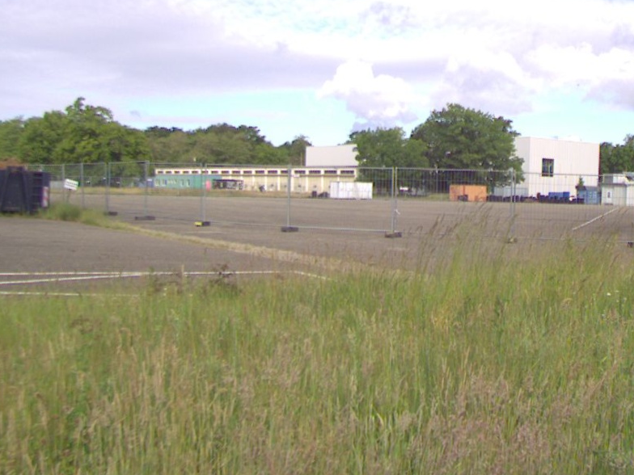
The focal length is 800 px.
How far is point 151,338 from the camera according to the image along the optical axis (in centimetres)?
543

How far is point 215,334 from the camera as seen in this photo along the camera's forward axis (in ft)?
18.1

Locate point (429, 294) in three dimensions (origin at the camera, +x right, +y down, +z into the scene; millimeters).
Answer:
(940, 455, 6566)

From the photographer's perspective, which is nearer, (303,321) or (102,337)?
(102,337)

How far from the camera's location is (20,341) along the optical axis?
5.06 metres

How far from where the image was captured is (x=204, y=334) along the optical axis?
532 centimetres

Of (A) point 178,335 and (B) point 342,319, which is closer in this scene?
(A) point 178,335

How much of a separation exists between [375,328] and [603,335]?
185 cm

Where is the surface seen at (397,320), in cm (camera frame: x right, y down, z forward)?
(59, 57, 572)

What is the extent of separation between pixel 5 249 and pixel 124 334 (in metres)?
10.4

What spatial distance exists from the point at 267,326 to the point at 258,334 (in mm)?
197

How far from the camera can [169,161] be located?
28.4 meters

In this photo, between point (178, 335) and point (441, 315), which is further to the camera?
point (441, 315)

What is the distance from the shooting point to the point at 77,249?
15.7 m

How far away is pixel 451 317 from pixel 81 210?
2709 cm

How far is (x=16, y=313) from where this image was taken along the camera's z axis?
6.14 meters

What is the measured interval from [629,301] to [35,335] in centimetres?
435

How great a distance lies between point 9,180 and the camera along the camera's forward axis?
99.0ft

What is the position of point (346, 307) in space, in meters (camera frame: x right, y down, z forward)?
(0.26, 0.53, 6.47)

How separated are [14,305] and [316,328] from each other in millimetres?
2593

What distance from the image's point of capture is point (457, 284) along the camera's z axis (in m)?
6.50
